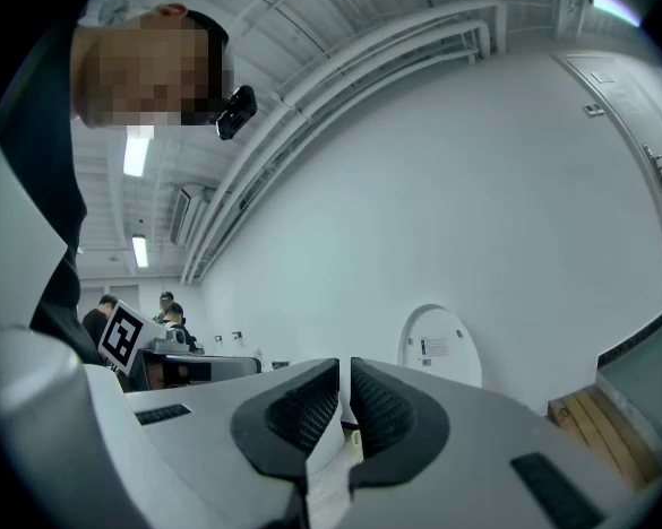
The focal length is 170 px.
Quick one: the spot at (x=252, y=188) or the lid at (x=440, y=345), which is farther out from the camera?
The spot at (x=252, y=188).
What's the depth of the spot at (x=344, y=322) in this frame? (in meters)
Roughly 1.22 m.
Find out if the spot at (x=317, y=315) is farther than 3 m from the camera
No.
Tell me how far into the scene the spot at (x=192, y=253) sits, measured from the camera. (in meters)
Roughly 2.55 m.
